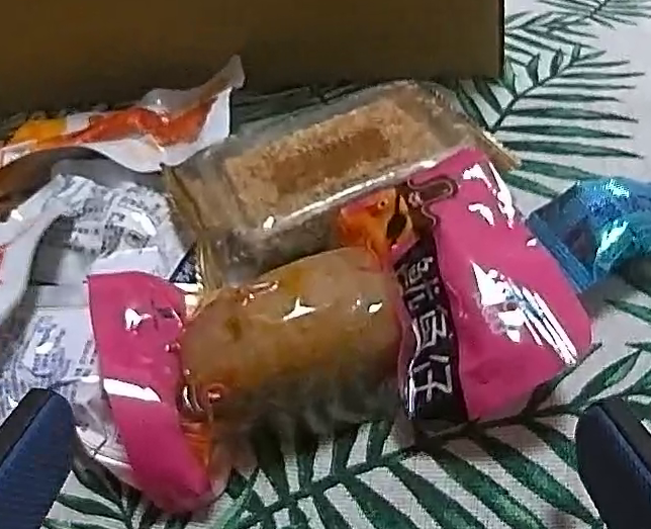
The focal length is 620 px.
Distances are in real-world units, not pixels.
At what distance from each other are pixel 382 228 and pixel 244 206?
0.161 feet

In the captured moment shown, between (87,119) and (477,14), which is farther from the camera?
(87,119)

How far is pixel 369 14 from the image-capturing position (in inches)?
9.28

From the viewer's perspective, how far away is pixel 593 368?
14.8 cm

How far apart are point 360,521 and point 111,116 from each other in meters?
0.190

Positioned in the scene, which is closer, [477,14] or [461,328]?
[461,328]

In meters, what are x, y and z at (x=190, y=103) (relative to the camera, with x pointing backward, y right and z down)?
(-0.251, -0.057, -0.067)

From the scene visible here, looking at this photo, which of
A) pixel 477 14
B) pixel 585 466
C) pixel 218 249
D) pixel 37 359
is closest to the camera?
pixel 585 466

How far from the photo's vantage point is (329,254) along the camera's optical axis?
15.1cm

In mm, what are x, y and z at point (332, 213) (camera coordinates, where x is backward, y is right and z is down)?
(-178, 2, -14)

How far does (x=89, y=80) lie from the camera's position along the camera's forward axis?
0.933 feet

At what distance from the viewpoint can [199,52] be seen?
0.859ft

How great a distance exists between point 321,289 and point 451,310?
0.030m

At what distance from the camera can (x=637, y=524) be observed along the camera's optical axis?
86 millimetres

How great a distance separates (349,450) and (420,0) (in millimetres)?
172

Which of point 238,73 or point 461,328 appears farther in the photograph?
point 238,73

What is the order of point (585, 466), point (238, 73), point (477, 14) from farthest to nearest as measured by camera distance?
point (238, 73)
point (477, 14)
point (585, 466)

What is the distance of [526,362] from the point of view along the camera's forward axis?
127mm

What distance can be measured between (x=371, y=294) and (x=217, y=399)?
0.135 ft

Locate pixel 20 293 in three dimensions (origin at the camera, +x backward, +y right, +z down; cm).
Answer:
(-16.4, -8.8, 1.0)

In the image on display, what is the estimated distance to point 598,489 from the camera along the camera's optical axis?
103mm

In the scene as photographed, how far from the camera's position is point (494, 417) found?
13.9 cm

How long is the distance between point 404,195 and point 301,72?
12.2 centimetres
